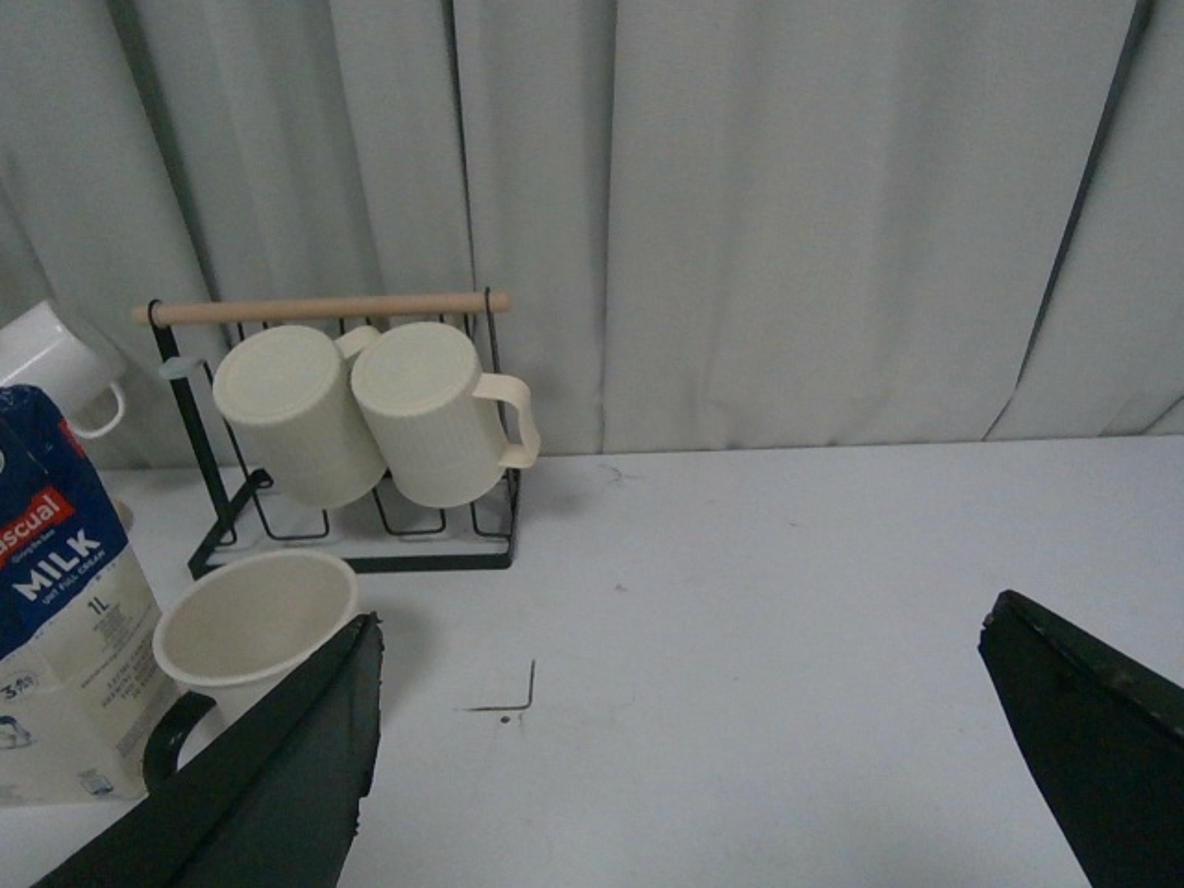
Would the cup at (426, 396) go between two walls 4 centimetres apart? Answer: nope
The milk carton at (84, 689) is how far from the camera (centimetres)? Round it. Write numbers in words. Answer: thirty-two centimetres
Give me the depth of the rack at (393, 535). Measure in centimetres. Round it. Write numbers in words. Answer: fifty-three centimetres
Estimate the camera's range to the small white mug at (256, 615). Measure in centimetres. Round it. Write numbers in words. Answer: thirty-nine centimetres
